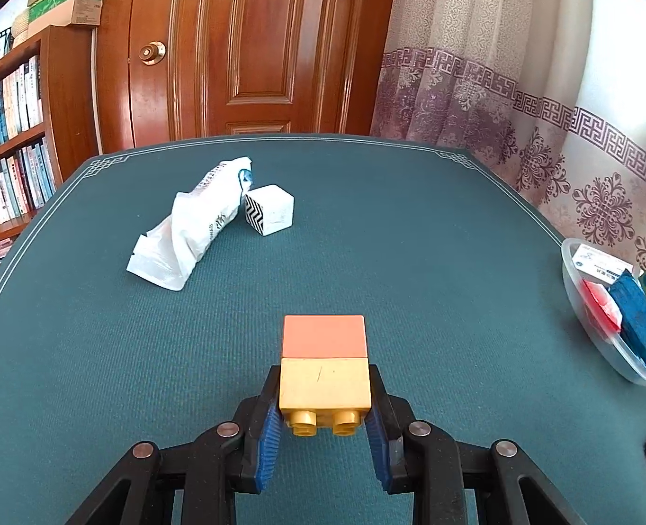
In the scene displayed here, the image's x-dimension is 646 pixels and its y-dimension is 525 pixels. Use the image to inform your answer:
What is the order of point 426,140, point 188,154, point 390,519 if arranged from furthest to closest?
point 426,140
point 188,154
point 390,519

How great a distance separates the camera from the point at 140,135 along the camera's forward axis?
68.4cm

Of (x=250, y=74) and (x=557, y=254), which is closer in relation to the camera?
(x=557, y=254)

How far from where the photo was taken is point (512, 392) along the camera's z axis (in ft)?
0.495

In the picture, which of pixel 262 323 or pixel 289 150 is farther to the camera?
pixel 289 150

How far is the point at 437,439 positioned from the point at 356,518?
0.074m

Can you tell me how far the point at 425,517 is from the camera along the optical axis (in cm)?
4.0

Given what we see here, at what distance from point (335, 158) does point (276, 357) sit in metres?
0.322

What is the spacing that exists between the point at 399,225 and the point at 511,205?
0.252 m

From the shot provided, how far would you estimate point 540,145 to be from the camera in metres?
0.418

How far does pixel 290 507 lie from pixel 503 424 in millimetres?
132

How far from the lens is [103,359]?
13.8 cm

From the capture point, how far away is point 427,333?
0.184 meters

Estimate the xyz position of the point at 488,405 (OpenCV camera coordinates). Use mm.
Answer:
(103, 85, 143)

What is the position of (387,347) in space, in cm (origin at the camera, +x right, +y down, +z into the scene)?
(4.0, 5.2, 17.3)

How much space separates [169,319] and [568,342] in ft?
1.069

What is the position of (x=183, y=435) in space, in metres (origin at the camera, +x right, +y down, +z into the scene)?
(-0.071, 0.085, 0.116)

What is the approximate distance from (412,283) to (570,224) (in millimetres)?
388

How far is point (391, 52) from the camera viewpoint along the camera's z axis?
611mm

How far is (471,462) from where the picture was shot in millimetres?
60

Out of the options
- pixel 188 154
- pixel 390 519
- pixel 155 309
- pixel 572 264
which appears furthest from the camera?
pixel 188 154

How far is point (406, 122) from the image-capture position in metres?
0.562

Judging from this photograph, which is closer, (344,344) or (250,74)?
(344,344)
